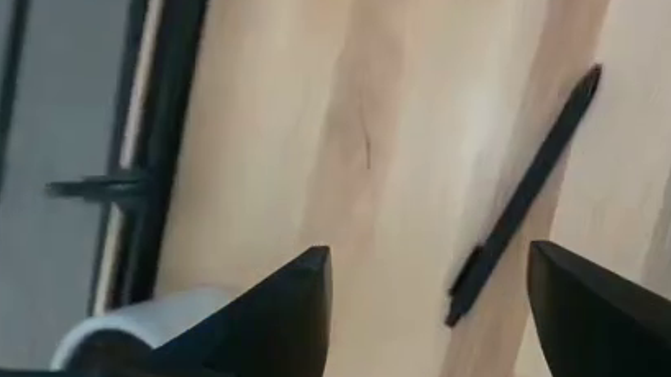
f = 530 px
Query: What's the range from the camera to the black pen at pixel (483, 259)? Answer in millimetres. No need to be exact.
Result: 265
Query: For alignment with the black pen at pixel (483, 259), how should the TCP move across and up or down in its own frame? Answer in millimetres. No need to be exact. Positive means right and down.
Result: [42, 75]
